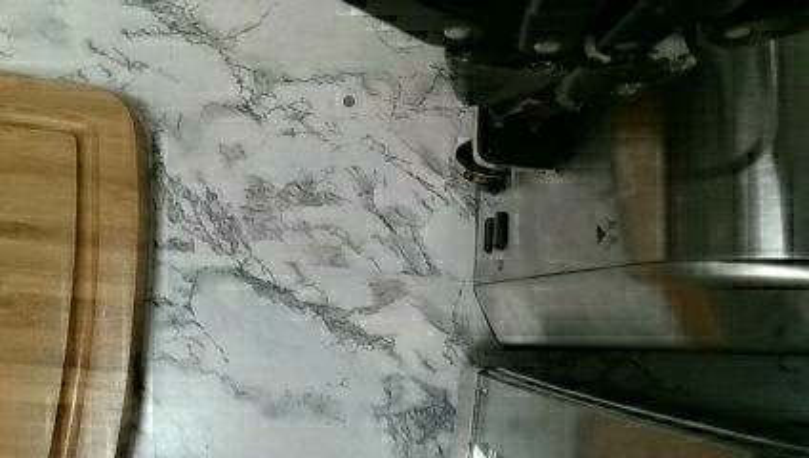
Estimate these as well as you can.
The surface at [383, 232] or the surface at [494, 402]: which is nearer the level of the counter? The surface at [383, 232]
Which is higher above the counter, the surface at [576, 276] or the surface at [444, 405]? The surface at [576, 276]
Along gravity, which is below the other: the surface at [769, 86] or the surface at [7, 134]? The surface at [7, 134]
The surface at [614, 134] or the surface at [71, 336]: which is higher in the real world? The surface at [614, 134]
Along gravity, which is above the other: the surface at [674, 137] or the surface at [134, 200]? The surface at [674, 137]
